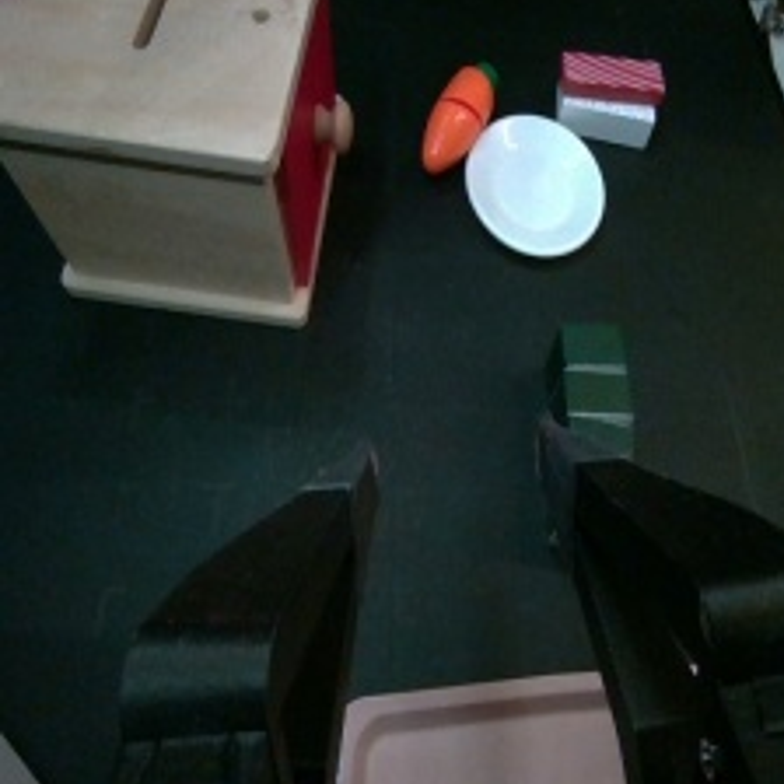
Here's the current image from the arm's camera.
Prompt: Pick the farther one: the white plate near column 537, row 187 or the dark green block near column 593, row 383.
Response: The white plate.

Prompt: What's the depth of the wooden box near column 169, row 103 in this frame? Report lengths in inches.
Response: 10.4in.

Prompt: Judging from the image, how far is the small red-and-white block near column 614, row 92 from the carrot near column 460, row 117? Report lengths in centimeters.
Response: 12.9cm.

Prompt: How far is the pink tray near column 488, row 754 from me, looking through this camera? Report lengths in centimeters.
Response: 26.3cm.

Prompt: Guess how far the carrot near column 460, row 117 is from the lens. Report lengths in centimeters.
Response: 41.4cm.

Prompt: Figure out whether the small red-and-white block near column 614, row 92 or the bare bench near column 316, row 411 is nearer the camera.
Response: The bare bench.

